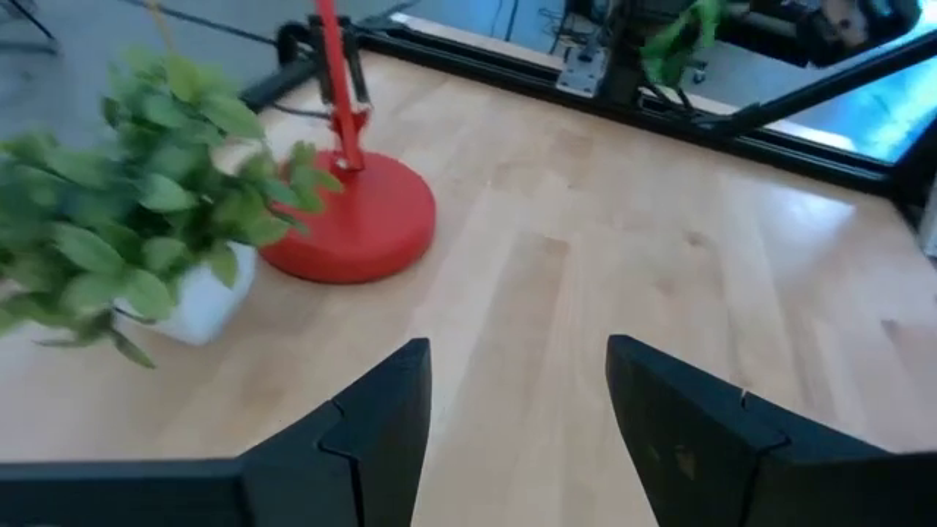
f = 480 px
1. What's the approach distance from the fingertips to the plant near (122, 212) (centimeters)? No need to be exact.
10
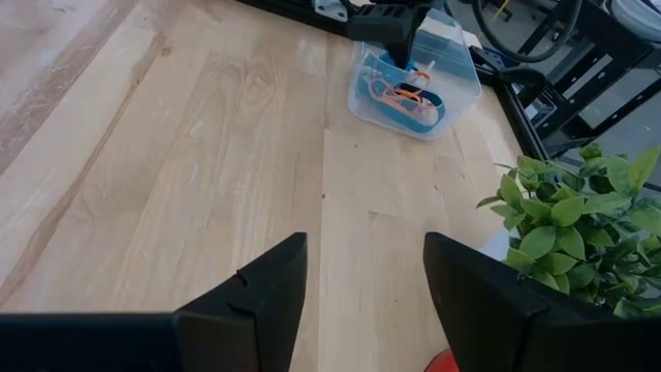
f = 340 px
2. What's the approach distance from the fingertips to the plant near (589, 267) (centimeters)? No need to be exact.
10
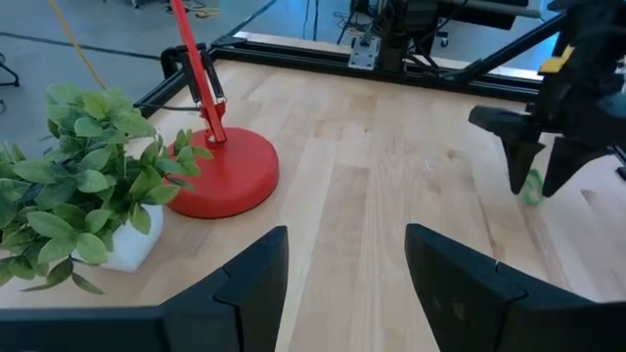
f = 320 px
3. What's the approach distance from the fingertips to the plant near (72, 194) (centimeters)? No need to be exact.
10
